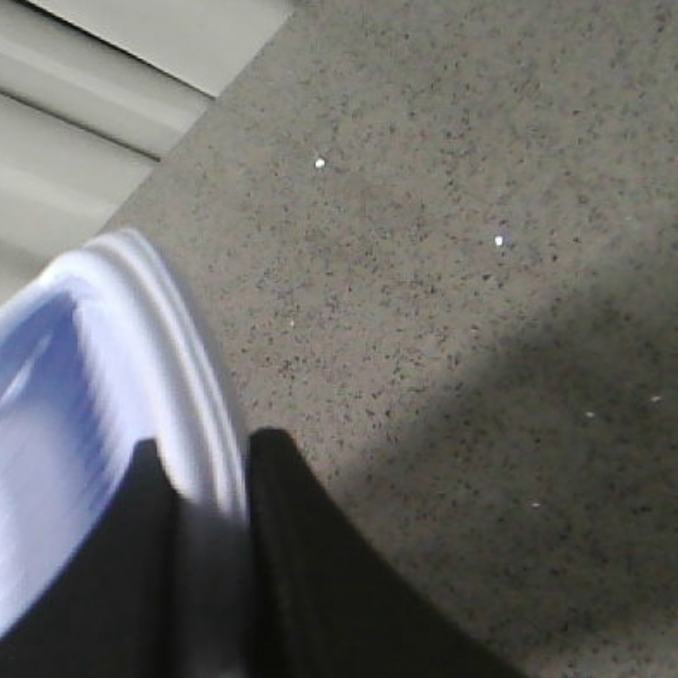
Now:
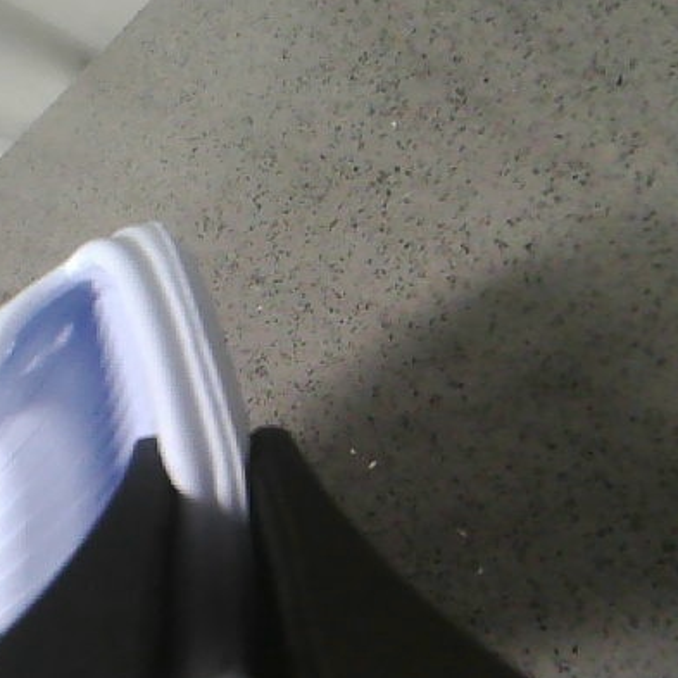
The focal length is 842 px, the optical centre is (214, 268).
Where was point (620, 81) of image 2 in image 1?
[429, 290]
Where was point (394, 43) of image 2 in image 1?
[284, 261]
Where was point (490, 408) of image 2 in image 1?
[368, 544]
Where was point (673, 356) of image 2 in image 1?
[477, 490]
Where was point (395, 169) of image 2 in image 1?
[292, 359]
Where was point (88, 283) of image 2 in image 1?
moved
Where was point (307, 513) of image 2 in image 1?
on the gripper
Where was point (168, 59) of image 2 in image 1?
hidden
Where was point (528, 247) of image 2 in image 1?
[384, 415]
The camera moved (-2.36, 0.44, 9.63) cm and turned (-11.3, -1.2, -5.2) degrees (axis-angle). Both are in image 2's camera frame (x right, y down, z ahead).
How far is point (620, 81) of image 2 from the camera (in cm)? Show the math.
Same point in image 1: (429, 290)
Lens distortion: small
Corrected for the turn = (429, 290) rotated by (11.3, 1.2, 5.2) degrees = (455, 143)
Shift in x = 455 − 620 = -165 px
Pixels from centre = 455 − 214 = 241 px
Depth = (focal length × move right − pixels from centre × move ahead) ÷ shift = (842 × (-2.36) − 241 × 9.63) ÷ (-165) = (-1987.12 − 2320.83) ÷ (-165) = -4307.95 ÷ (-165) = 26.1 cm
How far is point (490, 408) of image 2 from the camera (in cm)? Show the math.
Same point in image 1: (368, 544)
Lens distortion: small
Corrected for the turn = (368, 544) rotated by (11.3, 1.2, 5.2) degrees = (362, 383)
Shift in x = 362 − 490 = -128 px
Pixels from centre = 362 − 214 = 148 px
Depth = (focal length × move right − pixels from centre × move ahead) ÷ shift = (842 × (-2.36) − 148 × 9.63) ÷ (-128) = (-1987.12 − 1425.24) ÷ (-128) = -3412.36 ÷ (-128) = 26.7 cm
